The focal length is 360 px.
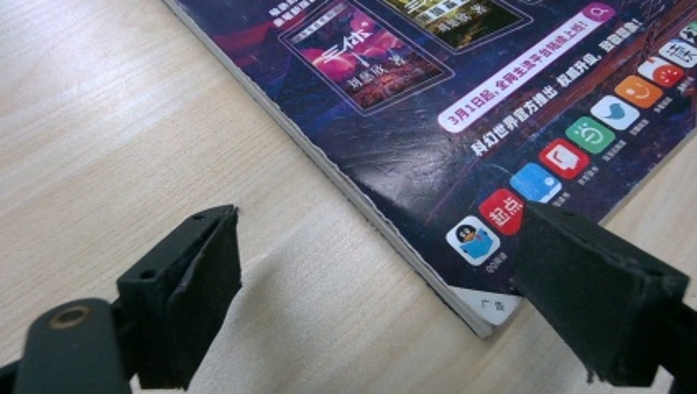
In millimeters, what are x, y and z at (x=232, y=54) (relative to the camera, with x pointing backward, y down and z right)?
(-142, -57, -46)

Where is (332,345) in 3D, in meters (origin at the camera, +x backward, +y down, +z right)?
(-0.102, 0.042, -0.005)

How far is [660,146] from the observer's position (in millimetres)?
114

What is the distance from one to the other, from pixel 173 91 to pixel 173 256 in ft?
0.35

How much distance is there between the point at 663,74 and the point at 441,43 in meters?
0.08

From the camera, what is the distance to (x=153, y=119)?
142 mm

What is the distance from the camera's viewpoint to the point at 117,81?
153mm

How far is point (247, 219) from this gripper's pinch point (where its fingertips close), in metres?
0.04

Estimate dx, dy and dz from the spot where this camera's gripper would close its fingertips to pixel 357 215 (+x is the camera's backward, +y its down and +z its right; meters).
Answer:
(-0.006, -0.001, -0.007)

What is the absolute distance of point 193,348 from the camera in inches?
2.69

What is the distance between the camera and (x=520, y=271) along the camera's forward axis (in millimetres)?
91

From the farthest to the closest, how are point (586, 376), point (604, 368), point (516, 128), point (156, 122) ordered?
point (156, 122) → point (516, 128) → point (586, 376) → point (604, 368)

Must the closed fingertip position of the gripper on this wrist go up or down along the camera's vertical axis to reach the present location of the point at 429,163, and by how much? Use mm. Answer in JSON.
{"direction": "up", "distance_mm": 18}

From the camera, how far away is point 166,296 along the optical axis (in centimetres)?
6.2

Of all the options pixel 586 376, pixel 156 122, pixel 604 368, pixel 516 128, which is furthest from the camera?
pixel 156 122

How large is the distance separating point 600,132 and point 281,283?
4.55 inches

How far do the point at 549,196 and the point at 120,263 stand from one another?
5.40 inches

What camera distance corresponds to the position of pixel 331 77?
13.5 cm

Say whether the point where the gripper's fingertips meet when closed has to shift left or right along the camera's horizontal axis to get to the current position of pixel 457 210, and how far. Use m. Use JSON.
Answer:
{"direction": "right", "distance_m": 0.023}

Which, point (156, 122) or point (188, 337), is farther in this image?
point (156, 122)

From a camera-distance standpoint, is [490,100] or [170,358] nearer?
[170,358]

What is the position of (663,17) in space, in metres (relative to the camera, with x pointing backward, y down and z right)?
(-0.143, -0.073, 0.127)

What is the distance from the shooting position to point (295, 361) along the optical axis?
10.0 centimetres

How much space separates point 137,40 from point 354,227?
0.452 ft

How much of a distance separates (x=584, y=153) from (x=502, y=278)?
53 mm

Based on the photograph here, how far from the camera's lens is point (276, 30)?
14.9 centimetres

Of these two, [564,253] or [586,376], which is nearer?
[564,253]
